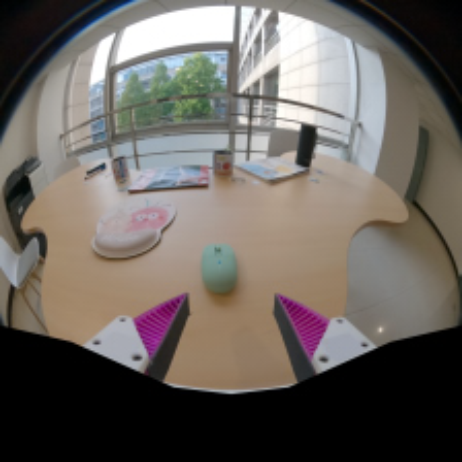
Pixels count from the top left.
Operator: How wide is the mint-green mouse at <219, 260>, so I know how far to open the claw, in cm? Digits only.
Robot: 5.1
